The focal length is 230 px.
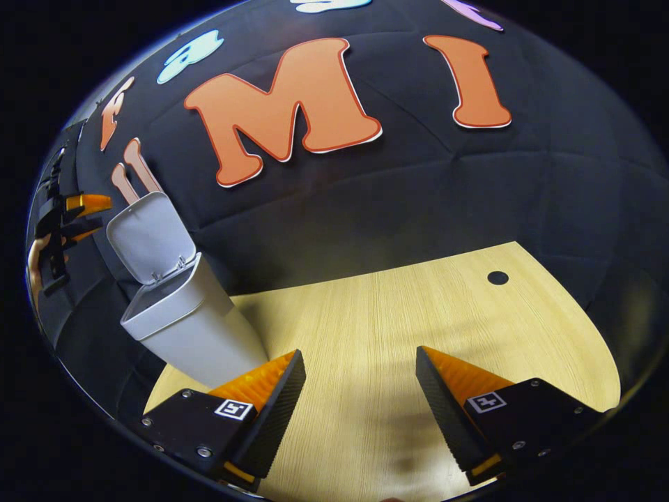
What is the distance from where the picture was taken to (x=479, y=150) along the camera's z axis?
33.0cm

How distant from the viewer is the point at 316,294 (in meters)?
0.563

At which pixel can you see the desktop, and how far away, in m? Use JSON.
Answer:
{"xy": [391, 314], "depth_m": 0.423}

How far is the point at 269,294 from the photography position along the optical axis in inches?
25.00

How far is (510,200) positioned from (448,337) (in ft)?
1.210

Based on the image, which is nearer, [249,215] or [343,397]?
[343,397]

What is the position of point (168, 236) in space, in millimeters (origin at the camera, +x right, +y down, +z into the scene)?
(-384, -40, 413)

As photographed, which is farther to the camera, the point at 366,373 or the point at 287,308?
the point at 287,308

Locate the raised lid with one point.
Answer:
[151, 237]

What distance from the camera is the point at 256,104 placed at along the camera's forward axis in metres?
0.309

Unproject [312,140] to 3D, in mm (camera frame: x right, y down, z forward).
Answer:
(-43, -228, 361)

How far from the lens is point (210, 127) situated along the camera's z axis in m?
0.336

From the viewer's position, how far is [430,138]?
13.20 inches

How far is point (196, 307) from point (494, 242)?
652 millimetres

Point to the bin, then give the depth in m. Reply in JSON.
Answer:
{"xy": [196, 335], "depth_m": 0.296}

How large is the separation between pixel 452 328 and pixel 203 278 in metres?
0.445

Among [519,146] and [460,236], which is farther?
[460,236]

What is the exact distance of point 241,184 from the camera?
42.6 cm

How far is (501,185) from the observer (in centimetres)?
36.4

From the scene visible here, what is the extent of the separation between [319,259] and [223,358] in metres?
0.341
